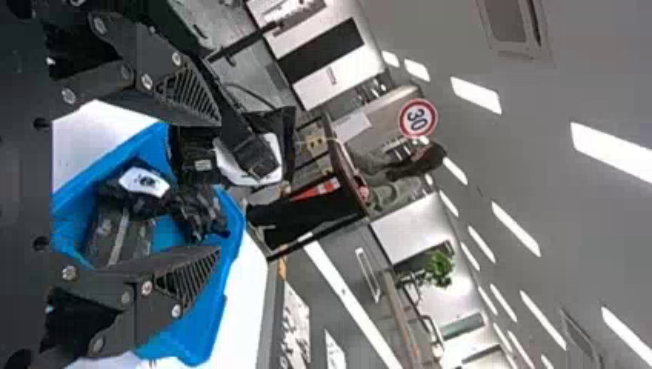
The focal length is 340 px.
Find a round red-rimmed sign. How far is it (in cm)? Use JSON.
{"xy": [417, 117], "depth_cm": 387.0}
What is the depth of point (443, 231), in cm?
894.2
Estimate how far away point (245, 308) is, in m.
0.646
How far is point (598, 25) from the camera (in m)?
2.108
